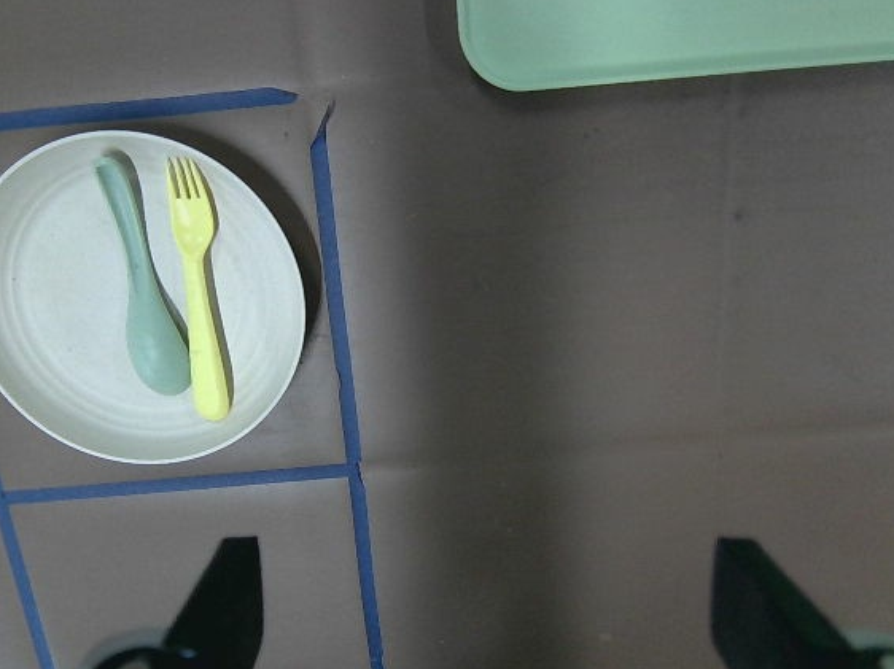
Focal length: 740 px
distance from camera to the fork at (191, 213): 42.6 centimeters
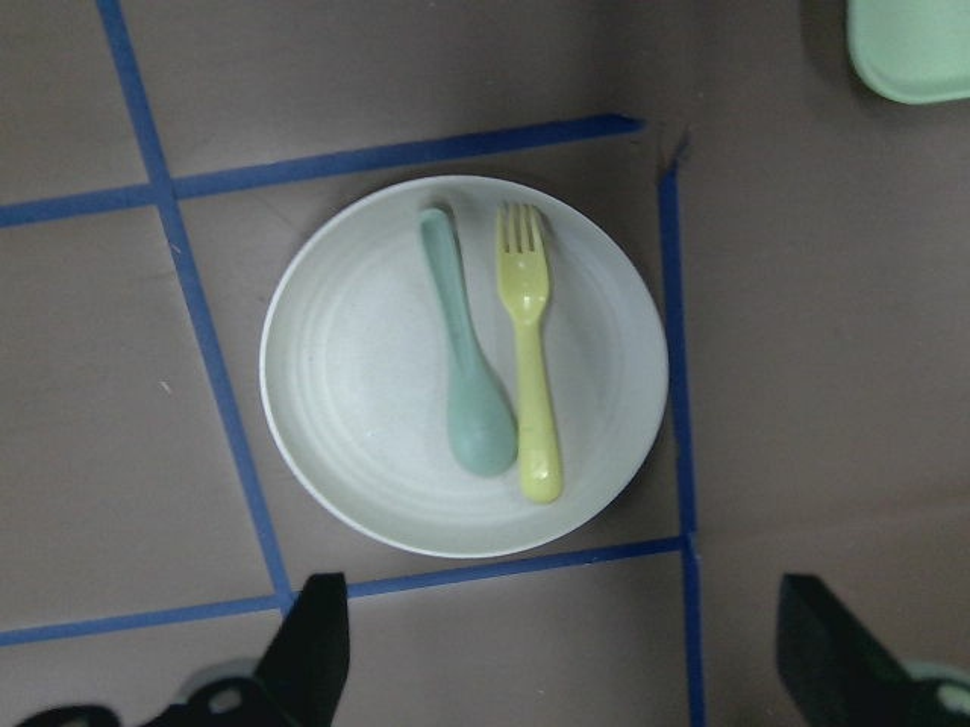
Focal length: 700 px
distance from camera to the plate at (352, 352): 36.5 centimeters
